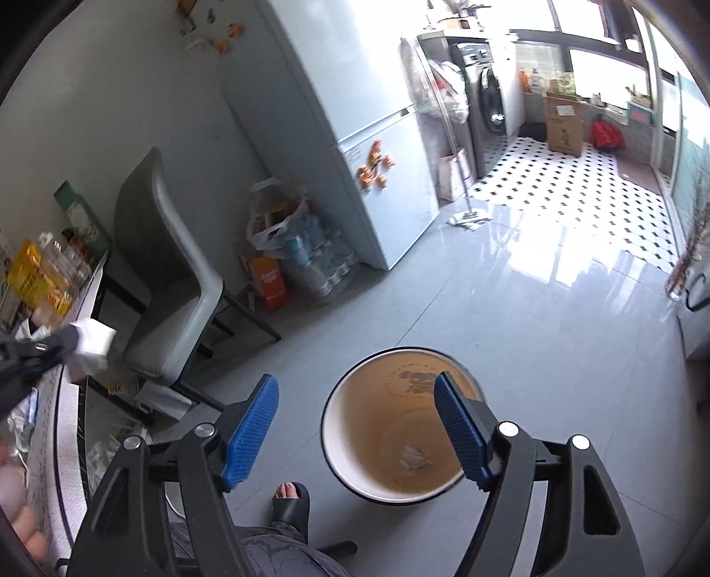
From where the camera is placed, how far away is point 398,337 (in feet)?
3.072

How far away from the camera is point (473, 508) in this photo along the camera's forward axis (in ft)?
1.679

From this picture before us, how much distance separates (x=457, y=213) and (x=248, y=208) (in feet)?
3.310

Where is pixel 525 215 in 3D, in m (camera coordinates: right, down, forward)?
(0.832, -0.435, 1.091)

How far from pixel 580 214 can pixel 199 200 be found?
180.8 centimetres

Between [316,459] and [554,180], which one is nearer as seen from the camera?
[316,459]

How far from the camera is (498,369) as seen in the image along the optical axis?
0.739 meters

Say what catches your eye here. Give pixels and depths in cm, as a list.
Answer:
- small crumpled scrap (415, 457): 48.9 cm
- fridge (368, 147): 80.5 cm
- waste bin (399, 426): 54.2 cm
- grey chair (177, 284): 85.0 cm

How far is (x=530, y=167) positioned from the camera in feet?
4.389

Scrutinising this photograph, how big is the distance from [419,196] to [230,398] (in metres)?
1.164

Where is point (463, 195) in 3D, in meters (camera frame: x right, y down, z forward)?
(0.588, -0.594, 1.306)

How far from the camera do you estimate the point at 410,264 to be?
1.136 m

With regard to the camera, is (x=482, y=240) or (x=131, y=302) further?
(x=482, y=240)

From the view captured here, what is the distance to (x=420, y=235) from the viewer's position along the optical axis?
1203 millimetres

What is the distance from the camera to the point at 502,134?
137.4 centimetres

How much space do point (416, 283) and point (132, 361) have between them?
1.099m

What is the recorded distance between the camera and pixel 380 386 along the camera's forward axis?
48.2cm

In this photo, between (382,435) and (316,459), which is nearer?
(382,435)
